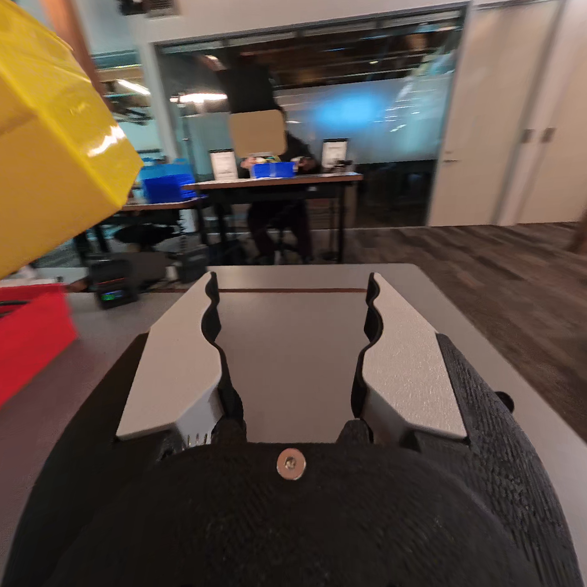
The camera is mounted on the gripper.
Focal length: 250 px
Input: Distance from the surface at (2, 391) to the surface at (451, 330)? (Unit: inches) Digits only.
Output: 25.2
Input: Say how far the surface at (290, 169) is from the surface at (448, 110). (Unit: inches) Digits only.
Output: 109.5
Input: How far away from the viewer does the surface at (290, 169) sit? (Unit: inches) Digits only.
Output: 67.8
